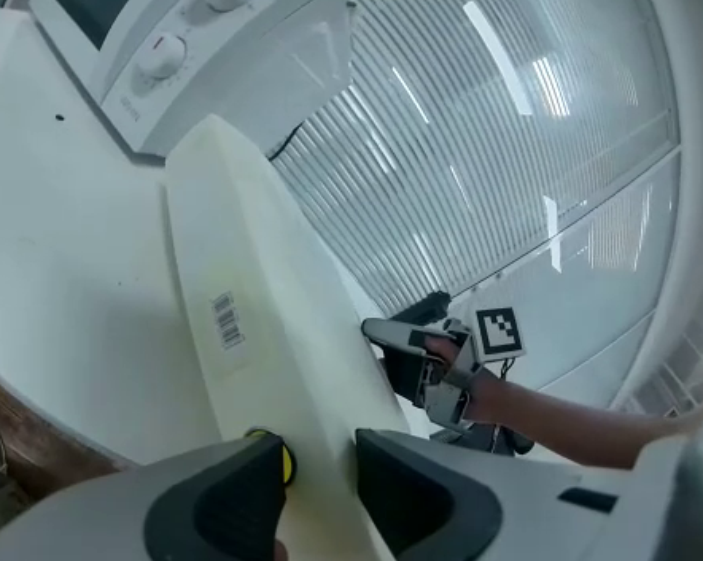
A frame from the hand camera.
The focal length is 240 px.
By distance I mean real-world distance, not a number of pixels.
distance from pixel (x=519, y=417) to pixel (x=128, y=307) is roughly 15.7 inches
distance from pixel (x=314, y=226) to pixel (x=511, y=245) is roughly 25.2 inches
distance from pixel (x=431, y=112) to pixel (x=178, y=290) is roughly 26.4 inches
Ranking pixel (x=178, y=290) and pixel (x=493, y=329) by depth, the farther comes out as pixel (x=493, y=329).
